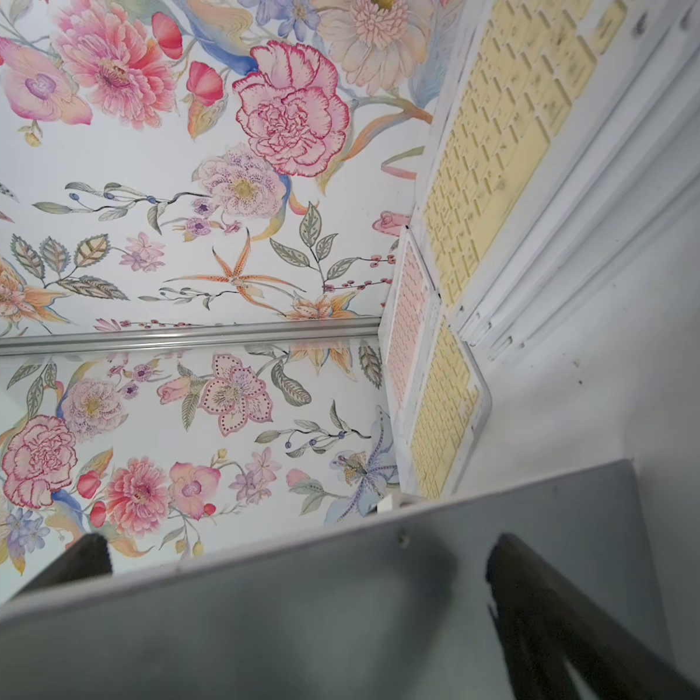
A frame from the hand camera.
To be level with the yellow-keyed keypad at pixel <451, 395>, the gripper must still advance 27 centimetres.
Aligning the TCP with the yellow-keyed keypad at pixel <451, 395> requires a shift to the right.
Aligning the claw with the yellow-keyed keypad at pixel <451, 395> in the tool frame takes 15 centimetres right and 14 centimetres down.
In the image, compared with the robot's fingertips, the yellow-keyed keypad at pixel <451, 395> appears higher.
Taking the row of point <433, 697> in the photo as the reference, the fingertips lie above it.
